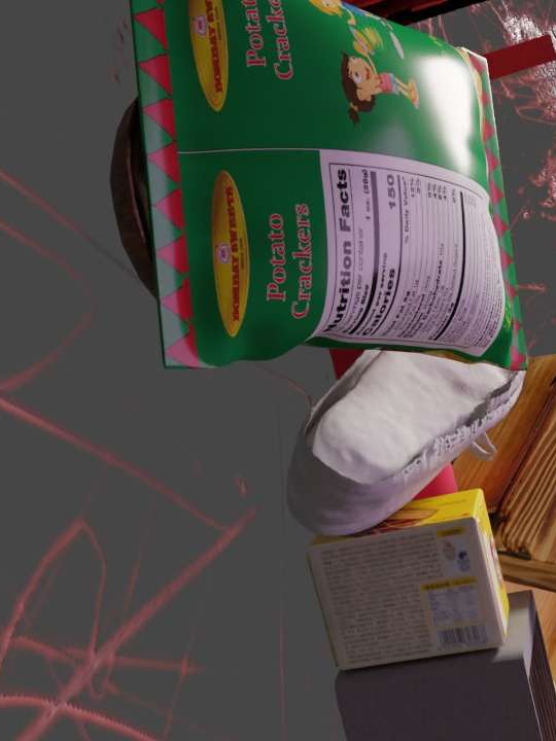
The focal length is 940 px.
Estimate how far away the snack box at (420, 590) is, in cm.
58.0
